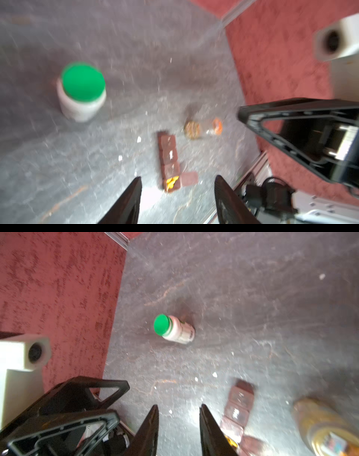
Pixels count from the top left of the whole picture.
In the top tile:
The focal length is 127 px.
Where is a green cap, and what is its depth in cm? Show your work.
Position in the image: (83, 91)
Opposite edges: (80, 62), (86, 102)
Apparent size = √((86 − 80)² + (102 − 62)²) = 40 px
Actual size ≈ 4.3 cm
Depth = focal length × actual size / apparent size = 127 × 4.3 / 40 = 13.7 cm
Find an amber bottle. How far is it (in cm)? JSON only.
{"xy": [202, 128], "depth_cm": 31.4}
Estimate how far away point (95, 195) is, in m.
0.21
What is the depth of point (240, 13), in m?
0.69
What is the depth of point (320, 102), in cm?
12.3
